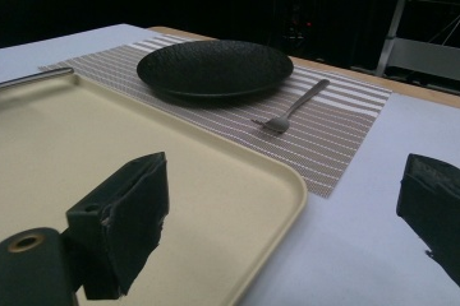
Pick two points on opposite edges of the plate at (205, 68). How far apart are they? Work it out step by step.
Real size ≈ 20.2 cm
Opposite edges: (137, 73), (291, 64)
Size in pixels = √((291 - 137)² + (73 - 64)²) = 154 px
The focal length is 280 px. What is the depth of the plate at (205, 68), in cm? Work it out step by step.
Depth = focal length × real size / size in pixels = 280 × 20.2 / 154 = 36.7 cm
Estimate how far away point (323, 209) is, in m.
0.206
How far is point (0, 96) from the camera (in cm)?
32.3
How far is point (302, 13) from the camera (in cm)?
185.1
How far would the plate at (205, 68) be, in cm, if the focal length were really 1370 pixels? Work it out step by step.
Depth = focal length × real size / size in pixels = 1370 × 20.2 / 154 = 179.7 cm
